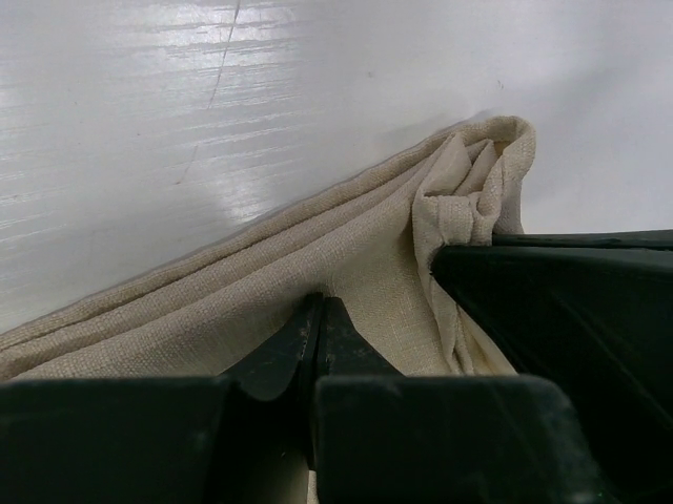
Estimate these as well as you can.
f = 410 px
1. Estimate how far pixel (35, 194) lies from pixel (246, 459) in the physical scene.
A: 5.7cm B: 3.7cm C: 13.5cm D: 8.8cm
D
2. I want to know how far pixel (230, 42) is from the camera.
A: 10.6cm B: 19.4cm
A
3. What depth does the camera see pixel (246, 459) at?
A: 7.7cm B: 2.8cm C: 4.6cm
C
